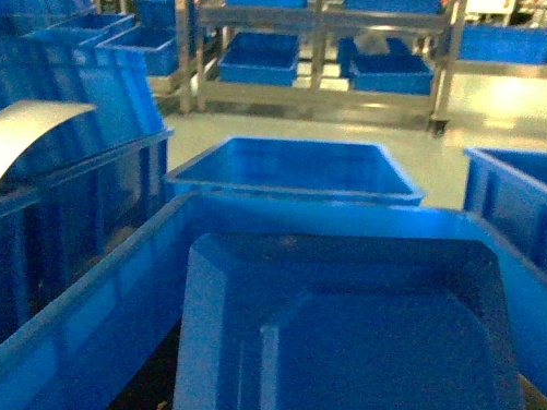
> Tell me the distance from the camera to the surface at (122, 149). Use inches. Answer in JSON.
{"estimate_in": 28}
> Give me the range from the camera to the surface at (545, 212). Use inches. Answer in JSON.
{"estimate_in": 22}
> Distance between the surface at (122, 149) and the surface at (545, 212) please
Use inches. Answer in JSON.
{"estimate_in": 24}
